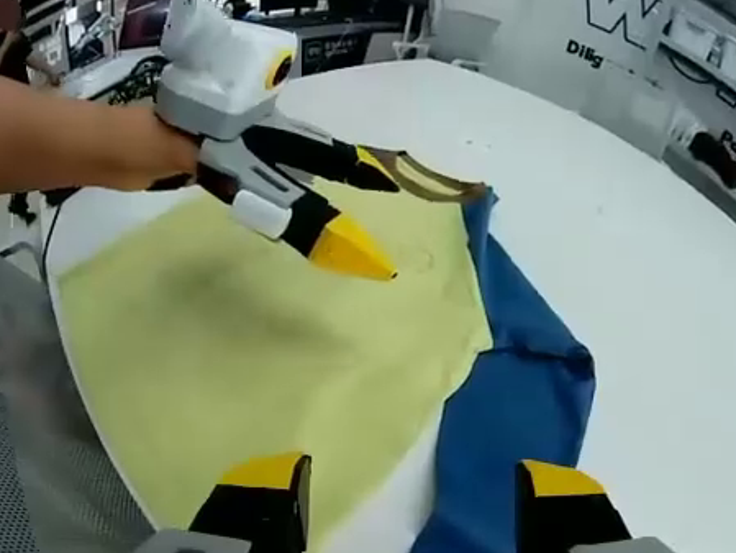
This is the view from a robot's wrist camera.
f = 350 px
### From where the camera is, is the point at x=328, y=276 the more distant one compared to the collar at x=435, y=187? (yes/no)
No.

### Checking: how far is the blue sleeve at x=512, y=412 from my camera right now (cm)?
21.5 cm.

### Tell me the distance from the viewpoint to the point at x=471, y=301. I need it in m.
0.273 m.

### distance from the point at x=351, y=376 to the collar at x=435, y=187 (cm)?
25.4 cm.

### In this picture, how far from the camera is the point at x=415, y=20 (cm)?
205.9 cm.

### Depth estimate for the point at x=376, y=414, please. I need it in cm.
21.1 cm.

